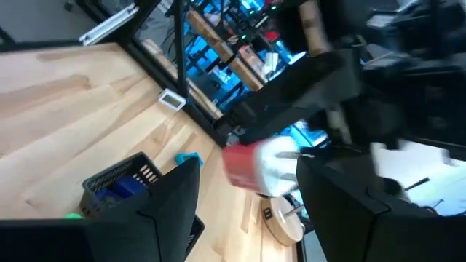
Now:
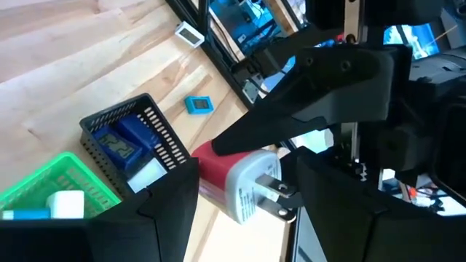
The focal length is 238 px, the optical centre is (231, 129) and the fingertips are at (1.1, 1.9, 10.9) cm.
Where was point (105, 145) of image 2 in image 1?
[106, 205]
